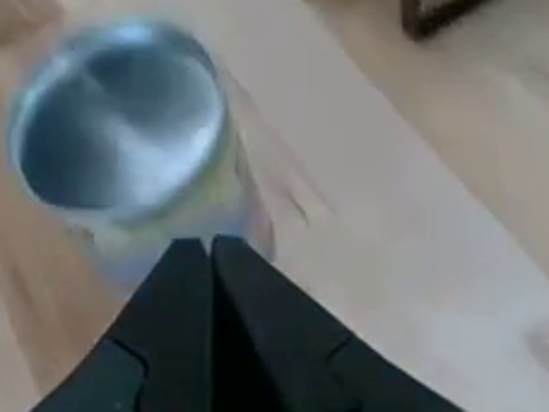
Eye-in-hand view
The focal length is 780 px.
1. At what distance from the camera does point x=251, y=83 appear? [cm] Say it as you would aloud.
thirty-four centimetres
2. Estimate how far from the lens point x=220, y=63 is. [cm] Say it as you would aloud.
thirty-five centimetres
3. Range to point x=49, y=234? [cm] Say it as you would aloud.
thirty-two centimetres
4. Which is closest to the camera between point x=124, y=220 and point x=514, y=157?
point x=124, y=220
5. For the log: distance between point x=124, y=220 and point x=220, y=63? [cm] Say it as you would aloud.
fifteen centimetres
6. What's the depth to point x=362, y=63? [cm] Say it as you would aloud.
thirty-three centimetres
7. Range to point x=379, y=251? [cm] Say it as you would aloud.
thirty centimetres
